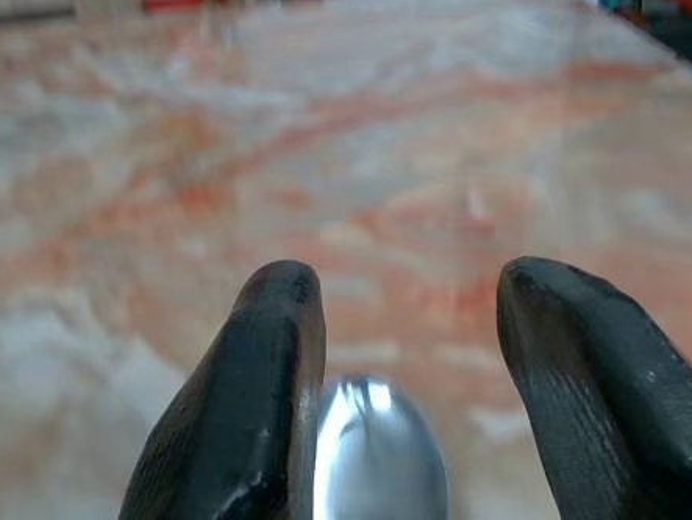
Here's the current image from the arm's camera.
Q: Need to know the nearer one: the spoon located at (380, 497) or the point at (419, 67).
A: The spoon located at (380, 497)
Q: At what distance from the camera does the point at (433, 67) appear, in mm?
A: 485 mm
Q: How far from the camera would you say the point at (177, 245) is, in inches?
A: 11.5 in
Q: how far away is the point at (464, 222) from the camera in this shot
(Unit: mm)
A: 285 mm
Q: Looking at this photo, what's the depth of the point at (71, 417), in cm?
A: 20.7 cm
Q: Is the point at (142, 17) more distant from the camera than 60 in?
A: No
